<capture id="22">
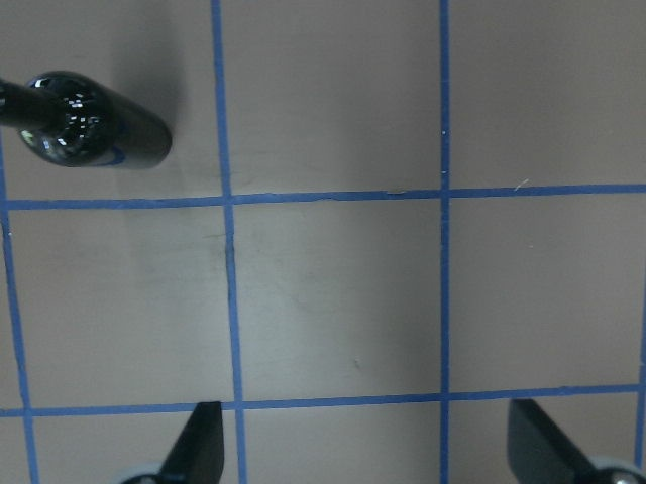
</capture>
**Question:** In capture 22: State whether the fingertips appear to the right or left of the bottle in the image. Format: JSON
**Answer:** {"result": "right"}

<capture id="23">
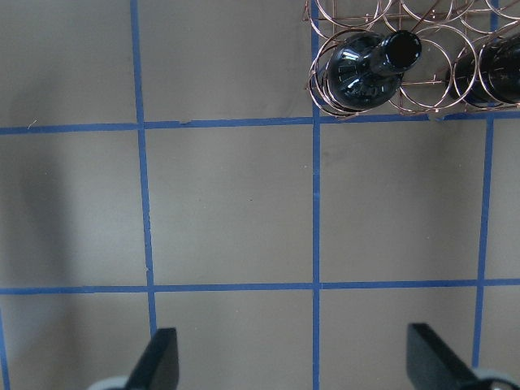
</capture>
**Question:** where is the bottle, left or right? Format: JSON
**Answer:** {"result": "right"}

